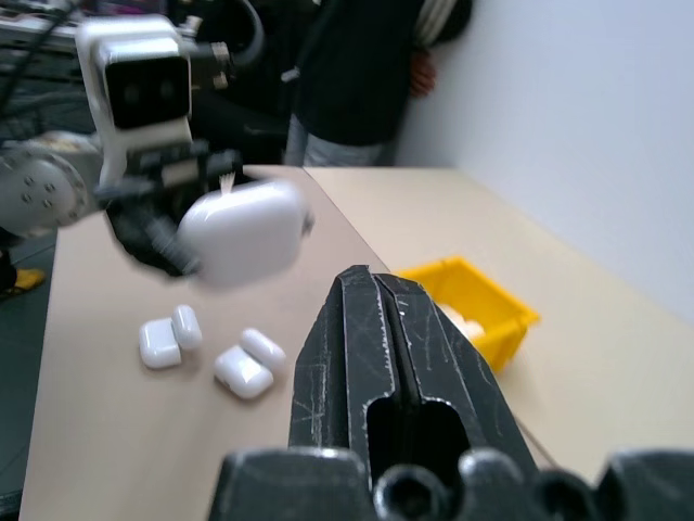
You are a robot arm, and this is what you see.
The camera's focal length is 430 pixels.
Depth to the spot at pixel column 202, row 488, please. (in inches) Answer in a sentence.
From where the picture was taken, the spot at pixel column 202, row 488 is about 11.7 in away.
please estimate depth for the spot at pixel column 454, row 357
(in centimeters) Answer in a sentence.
The spot at pixel column 454, row 357 lies at roughly 6.5 cm from the camera.
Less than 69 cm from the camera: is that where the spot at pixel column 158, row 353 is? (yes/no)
yes
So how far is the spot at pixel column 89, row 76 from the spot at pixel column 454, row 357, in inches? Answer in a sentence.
Going straight from the spot at pixel column 89, row 76 to the spot at pixel column 454, row 357 covers 8.5 in.
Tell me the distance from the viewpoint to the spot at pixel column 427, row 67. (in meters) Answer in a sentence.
Seen from the camera, the spot at pixel column 427, row 67 lies at a depth of 1.029 m.
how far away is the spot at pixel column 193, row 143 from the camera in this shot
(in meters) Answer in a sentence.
From the lens, the spot at pixel column 193, row 143 is about 0.232 m away.
